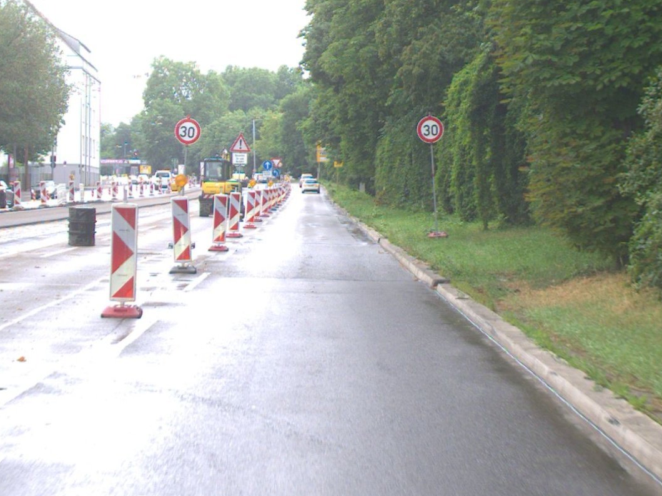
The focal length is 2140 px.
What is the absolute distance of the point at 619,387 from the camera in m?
14.3

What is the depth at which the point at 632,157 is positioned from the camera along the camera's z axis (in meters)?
25.7

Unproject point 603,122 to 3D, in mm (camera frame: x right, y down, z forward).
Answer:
(3320, -1518, 26104)

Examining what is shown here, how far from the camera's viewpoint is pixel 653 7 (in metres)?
25.0

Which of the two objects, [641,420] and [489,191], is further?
[489,191]

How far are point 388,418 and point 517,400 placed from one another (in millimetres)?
1722

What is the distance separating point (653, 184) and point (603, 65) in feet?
5.59

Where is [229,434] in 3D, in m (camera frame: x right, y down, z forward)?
(-0.59, 1.07, 12.39)

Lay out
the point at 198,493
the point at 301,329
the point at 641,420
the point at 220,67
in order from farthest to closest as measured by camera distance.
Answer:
1. the point at 220,67
2. the point at 301,329
3. the point at 641,420
4. the point at 198,493

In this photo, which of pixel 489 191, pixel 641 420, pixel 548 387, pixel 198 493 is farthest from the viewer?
pixel 489 191

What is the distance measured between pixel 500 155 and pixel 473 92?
40.9 feet

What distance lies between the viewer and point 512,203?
52572 mm

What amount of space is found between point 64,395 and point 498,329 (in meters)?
8.15

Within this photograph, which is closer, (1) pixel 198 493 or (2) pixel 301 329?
(1) pixel 198 493

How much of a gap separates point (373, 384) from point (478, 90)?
49007 mm

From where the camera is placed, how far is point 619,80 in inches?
998

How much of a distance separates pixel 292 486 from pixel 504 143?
4250 cm

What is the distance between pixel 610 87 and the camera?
85.1 feet

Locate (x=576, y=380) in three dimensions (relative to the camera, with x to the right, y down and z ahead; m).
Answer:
(1.78, 0.96, 15.57)

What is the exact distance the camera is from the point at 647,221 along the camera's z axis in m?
25.8

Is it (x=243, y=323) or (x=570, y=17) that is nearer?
(x=243, y=323)

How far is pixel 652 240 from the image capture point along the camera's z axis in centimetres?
2423

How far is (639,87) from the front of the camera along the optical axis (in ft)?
85.4
